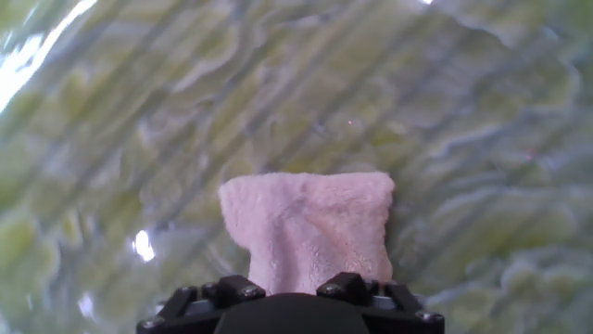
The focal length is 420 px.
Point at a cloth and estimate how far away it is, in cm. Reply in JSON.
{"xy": [306, 219], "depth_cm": 34.4}
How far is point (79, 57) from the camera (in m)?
0.401
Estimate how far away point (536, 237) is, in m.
0.410
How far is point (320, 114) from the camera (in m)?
0.403
